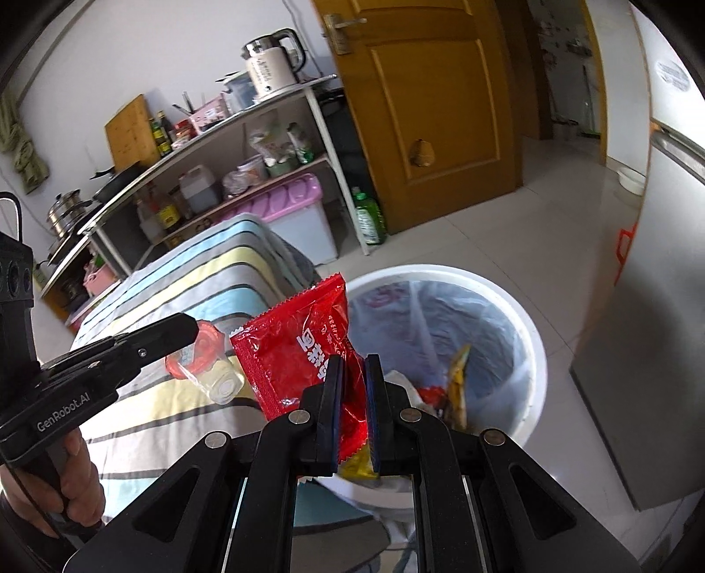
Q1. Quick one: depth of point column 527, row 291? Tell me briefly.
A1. Looks like 30.3 in.

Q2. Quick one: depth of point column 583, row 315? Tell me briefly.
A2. Looks like 24.7 in.

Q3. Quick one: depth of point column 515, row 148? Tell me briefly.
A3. Looks like 40.7 in.

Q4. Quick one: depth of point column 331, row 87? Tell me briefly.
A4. Looks like 39.3 in.

